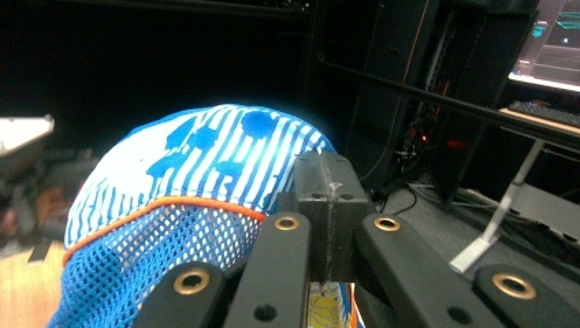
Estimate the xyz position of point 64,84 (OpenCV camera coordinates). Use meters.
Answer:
(-0.757, -0.269, 0.995)

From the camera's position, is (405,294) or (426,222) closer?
(405,294)

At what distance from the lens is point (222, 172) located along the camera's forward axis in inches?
4.73

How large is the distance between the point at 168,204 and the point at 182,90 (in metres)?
1.261

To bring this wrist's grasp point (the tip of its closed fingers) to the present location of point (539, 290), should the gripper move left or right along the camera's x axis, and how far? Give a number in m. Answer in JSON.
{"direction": "right", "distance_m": 0.037}

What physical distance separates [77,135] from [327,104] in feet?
3.747

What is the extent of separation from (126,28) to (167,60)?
175mm

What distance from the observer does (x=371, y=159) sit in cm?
160.4

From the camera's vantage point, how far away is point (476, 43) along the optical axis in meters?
1.682

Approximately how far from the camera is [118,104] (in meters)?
1.127

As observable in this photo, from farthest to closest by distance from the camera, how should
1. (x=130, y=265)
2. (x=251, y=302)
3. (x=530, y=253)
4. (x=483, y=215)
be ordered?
1. (x=483, y=215)
2. (x=530, y=253)
3. (x=130, y=265)
4. (x=251, y=302)

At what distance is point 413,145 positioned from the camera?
6.348 ft

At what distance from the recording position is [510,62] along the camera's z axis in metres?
1.309

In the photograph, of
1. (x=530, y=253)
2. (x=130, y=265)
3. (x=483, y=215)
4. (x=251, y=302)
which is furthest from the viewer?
(x=483, y=215)

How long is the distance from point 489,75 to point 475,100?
15.0 cm

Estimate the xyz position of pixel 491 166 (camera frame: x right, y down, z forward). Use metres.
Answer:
(1.207, 0.014, 1.762)

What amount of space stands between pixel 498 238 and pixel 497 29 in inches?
43.77

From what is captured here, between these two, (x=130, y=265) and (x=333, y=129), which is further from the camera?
(x=333, y=129)

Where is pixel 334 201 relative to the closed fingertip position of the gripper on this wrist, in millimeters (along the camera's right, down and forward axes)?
(4, 4, -30)

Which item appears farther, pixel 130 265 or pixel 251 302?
pixel 130 265

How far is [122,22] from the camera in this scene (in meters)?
1.017

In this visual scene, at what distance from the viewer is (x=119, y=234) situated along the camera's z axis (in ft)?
0.340

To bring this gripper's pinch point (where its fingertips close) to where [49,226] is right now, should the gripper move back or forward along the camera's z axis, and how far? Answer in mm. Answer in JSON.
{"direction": "forward", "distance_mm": 173}

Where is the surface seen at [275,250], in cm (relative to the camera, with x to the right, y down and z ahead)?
(-0.3, 1.9, 6.5)

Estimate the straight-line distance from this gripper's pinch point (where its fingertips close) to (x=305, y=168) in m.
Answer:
0.006

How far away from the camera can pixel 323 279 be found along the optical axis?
8.7cm

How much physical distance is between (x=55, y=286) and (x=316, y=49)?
1397 millimetres
